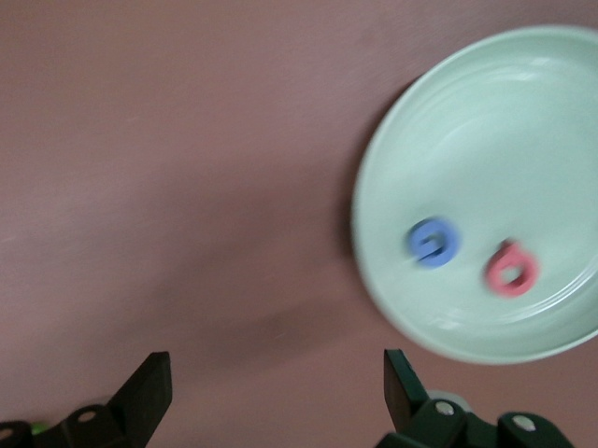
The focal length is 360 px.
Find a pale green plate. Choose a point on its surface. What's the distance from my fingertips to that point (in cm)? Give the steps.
Where the fingertips would meet: pixel (277, 357), depth ≈ 16.4 cm
Pale green plate: pixel (487, 147), depth ≈ 22.4 cm
Ahead = object depth - fingertip depth = 22.4 - 16.4 = 6.0 cm
Right of the fingertips ≈ 12.7 cm
Down from the fingertips ≈ -10.9 cm
Straight-line distance = sqrt(ahead^2 + right^2 + down^2) = sqrt(6.0^2 + 12.7^2 + (-10.9)^2) = 17.8 cm
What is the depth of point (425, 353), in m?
0.260
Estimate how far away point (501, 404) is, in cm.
27.0
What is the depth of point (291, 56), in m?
0.216
